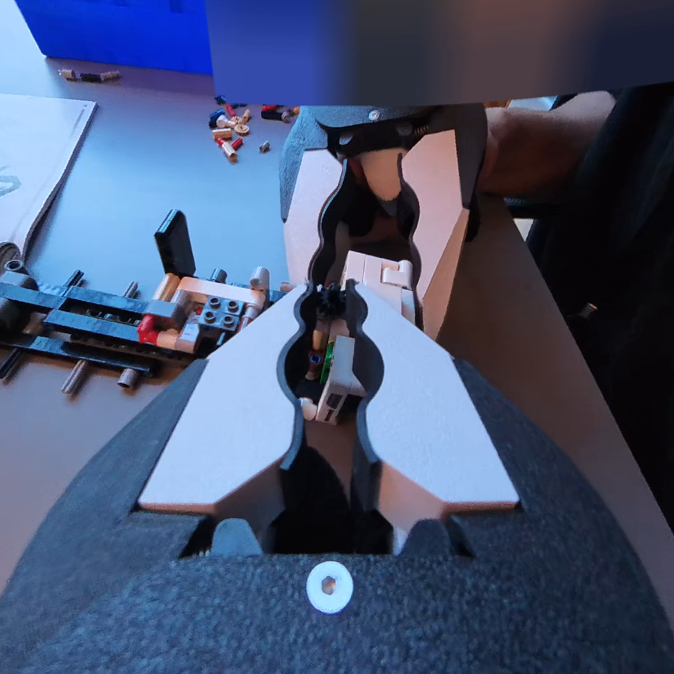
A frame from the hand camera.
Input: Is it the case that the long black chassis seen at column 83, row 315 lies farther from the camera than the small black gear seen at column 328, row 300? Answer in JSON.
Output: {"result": true}
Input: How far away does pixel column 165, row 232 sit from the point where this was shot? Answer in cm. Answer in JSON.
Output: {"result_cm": 15.2}
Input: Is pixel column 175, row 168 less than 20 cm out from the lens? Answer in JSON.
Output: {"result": false}
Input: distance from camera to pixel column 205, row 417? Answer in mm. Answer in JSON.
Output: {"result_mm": 80}
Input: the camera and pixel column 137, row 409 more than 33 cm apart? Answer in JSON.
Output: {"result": false}
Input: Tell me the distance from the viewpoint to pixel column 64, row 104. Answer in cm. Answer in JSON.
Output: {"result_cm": 31.1}
